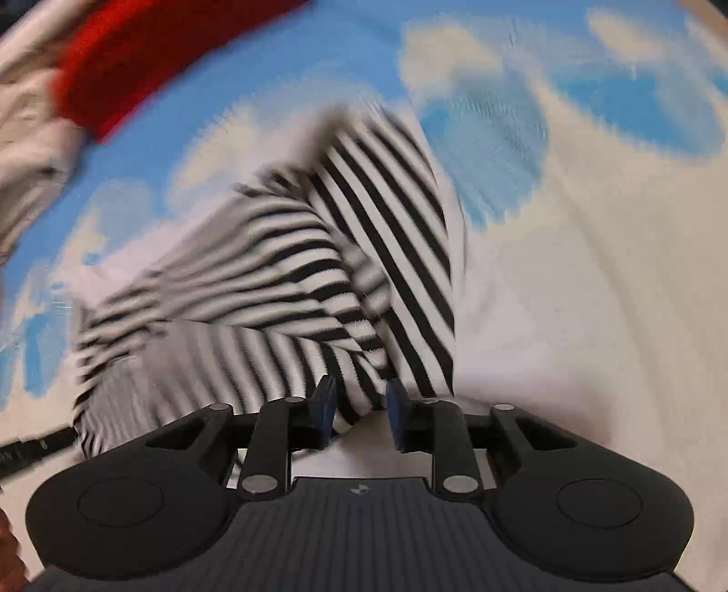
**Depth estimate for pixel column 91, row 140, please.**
~22.3 inches

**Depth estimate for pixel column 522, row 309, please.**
~7.7 inches

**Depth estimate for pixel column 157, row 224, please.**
~13.4 inches

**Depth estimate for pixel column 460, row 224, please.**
~8.9 inches

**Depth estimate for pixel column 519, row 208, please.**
~8.6 inches

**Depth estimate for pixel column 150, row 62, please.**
~18.0 inches

